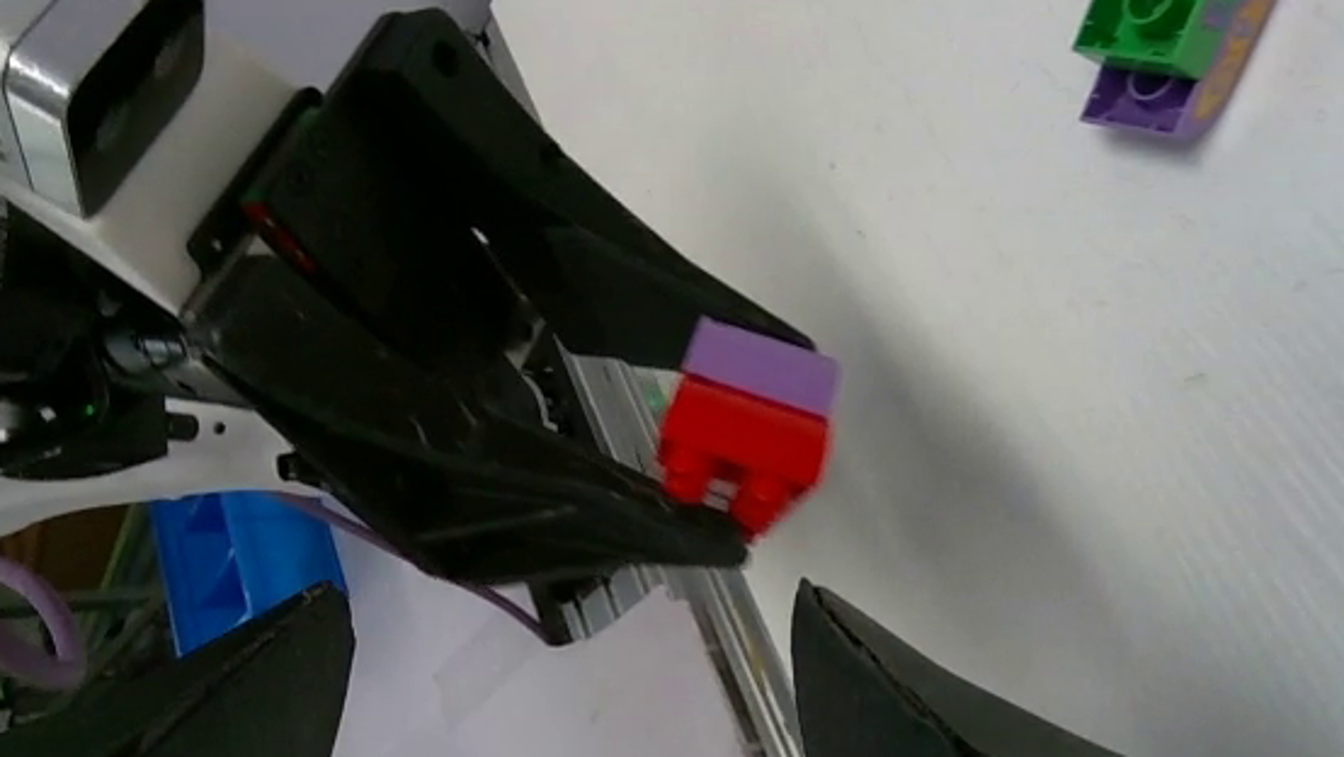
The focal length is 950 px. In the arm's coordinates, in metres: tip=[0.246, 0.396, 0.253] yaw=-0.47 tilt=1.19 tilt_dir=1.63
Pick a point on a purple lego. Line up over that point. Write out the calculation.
Purple lego: at (738, 360)
Spot straight below the gripper: (1173, 573)
Gap right in the picture ~ -0.018 m
Gap up in the picture ~ 0.048 m
Picture right, in the arm's axes = (cos(yaw), sin(yaw)) = (cos(-0.47), sin(-0.47)) = (0.892, -0.453)
Picture up, in the arm's axes = (-sin(yaw), cos(yaw)) = (0.453, 0.892)
Move = gap right * picture right + gap up * picture up = -0.018 * (0.892, -0.453) + 0.048 * (0.453, 0.892) = (0.006, 0.051) m
New position = tip + move = (0.246, 0.396) + (0.006, 0.051) = (0.252, 0.447) m
Distance to move = sqrt(0.006**2 + 0.051**2) = 0.051 m
Lined up already (within 0.02 m)? 0.051 >= 0.02, so no
